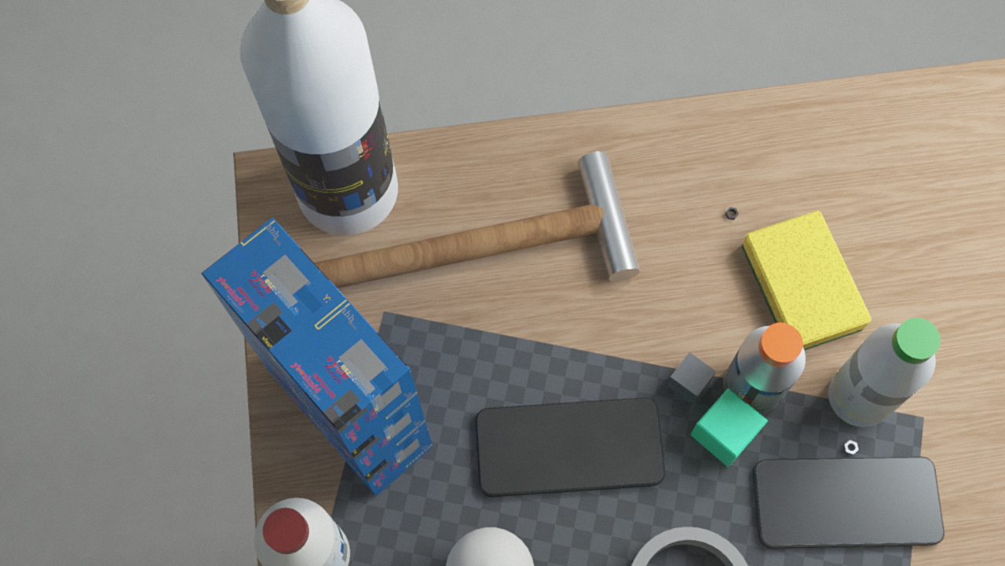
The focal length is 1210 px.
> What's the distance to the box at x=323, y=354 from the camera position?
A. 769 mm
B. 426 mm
A
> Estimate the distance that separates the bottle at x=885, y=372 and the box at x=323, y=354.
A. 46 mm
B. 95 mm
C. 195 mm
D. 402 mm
D
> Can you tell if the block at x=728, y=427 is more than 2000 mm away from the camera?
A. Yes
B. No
B
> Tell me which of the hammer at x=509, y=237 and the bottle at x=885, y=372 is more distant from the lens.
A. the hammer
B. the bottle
A
